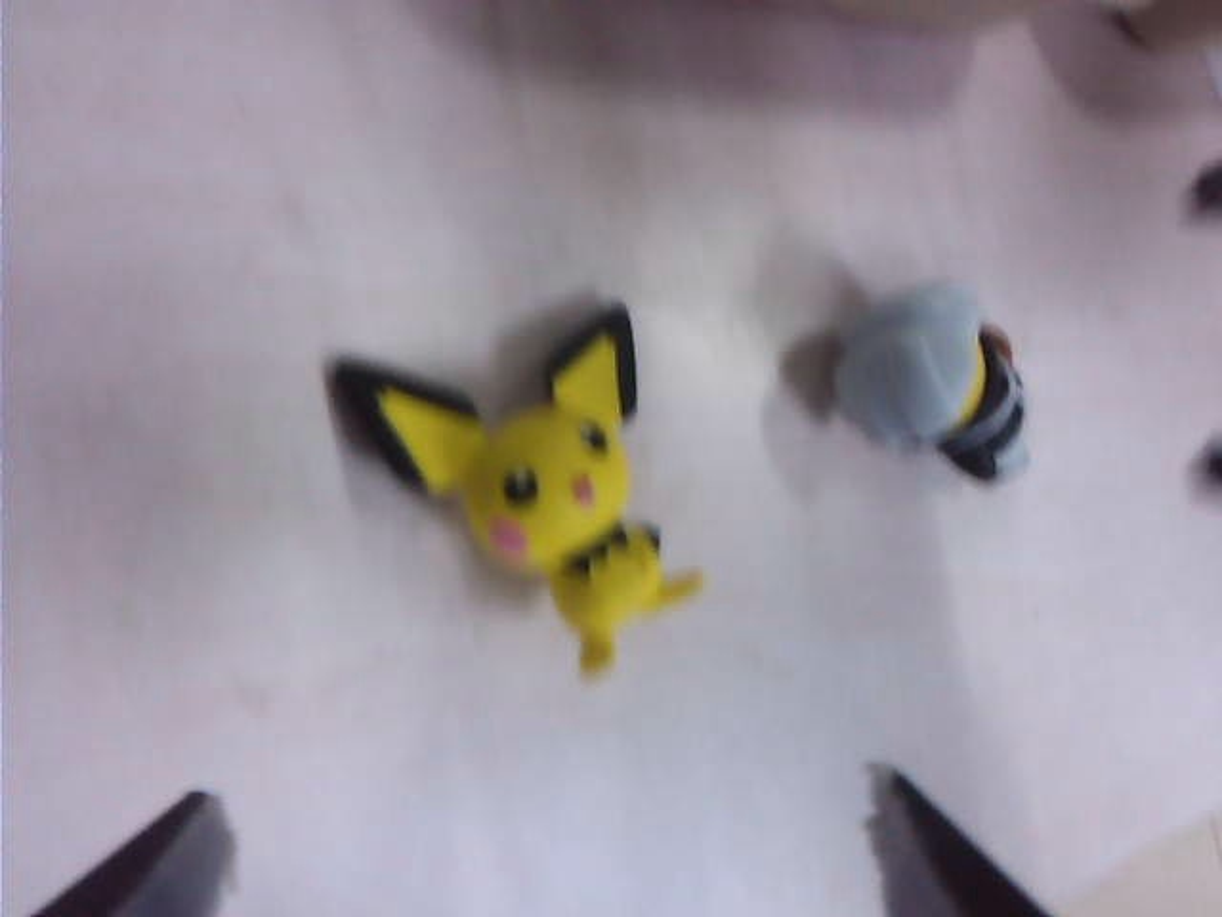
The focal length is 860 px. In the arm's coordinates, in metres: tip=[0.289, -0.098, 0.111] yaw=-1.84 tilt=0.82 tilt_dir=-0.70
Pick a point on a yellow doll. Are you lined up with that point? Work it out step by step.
Yellow doll: at (543, 478)
Where the gripper would land if lowered vertically: (396, 736)
Gap right in the picture ≈ 0.017 m
Gap up in the picture ≈ 0.048 m
Picture right, in the arm's axes = (cos(yaw), sin(yaw)) = (cos(-1.84), sin(-1.84)) = (-0.266, -0.964)
Picture up, in the arm's axes = (-sin(yaw), cos(yaw)) = (0.964, -0.266)
Move = gap right * picture right + gap up * picture up = 0.017 * (-0.266, -0.964) + 0.048 * (0.964, -0.266) = (0.042, -0.029) m
Target = tip + move = (0.289, -0.098) + (0.042, -0.029) = (0.331, -0.127) m
Length of the move = sqrt(0.042^2 + (-0.029)^2) = 0.051 m
Lined up (within 0.02 m)? 0.051 >= 0.02, so no
